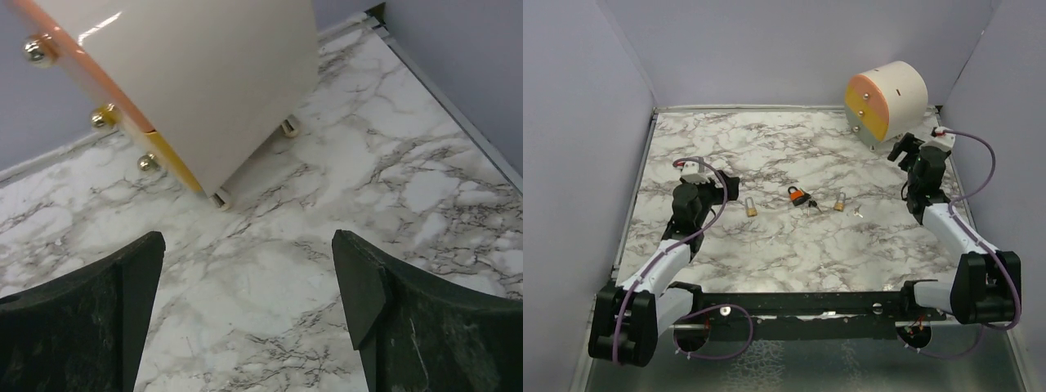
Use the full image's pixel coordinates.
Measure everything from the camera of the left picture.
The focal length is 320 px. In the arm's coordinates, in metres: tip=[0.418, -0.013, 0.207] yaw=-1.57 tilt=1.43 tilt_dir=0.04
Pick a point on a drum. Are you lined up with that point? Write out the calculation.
Drum: pixel (188, 72)
Going straight down, the gripper lands at: (306, 316)
Offset right in the picture ≈ -0.040 m
Offset up in the picture ≈ 0.121 m
Picture right, in the arm's axes = (cos(yaw), sin(yaw)) = (cos(-1.57), sin(-1.57)) = (0.001, -1.000)
Picture up, in the arm's axes = (-sin(yaw), cos(yaw)) = (1.000, 0.001)
Move = offset right · picture right + offset up · picture up = -0.040 · (0.001, -1.000) + 0.121 · (1.000, 0.001) = (0.121, 0.040) m
Goal = tip + move = (0.418, -0.013) + (0.121, 0.040) = (0.539, 0.027) m
Distance to move = √(0.121² + 0.040²) = 0.127 m
Lined up (within 0.02 m)? 0.127 ≥ 0.02, so no
